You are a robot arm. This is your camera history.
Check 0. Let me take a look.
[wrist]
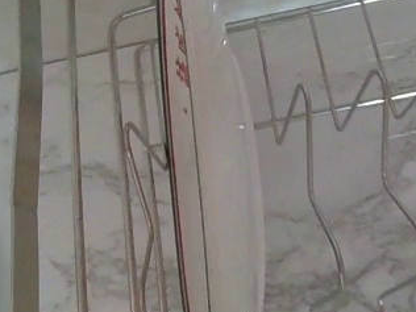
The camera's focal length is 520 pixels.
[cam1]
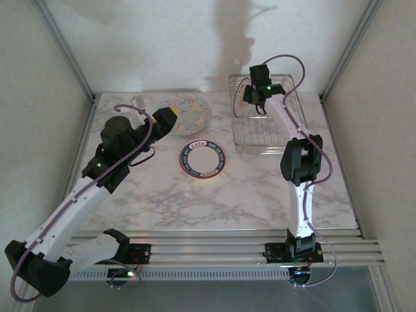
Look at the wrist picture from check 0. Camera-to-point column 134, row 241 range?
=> Roughly 294 mm from the viewpoint.
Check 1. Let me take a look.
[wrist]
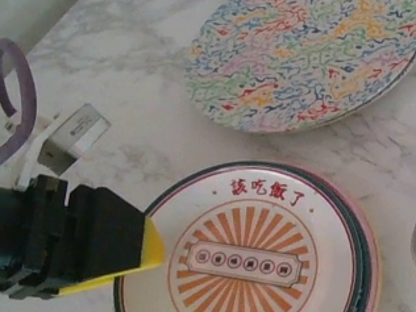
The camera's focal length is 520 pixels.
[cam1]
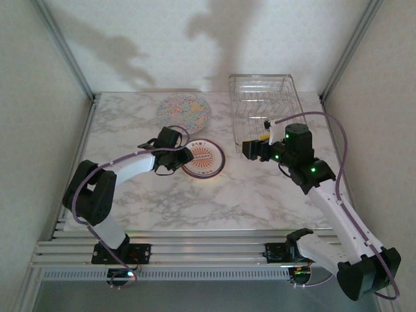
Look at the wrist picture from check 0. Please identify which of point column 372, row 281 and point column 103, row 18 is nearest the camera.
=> I'd say point column 372, row 281.
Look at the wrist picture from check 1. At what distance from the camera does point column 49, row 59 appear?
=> Roughly 755 mm from the viewpoint.
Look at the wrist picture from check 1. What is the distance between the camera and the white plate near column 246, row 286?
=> The white plate near column 246, row 286 sits about 375 mm away.
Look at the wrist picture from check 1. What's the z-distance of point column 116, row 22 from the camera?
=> Approximately 741 mm.
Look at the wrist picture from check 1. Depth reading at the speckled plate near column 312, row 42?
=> 525 mm, roughly.
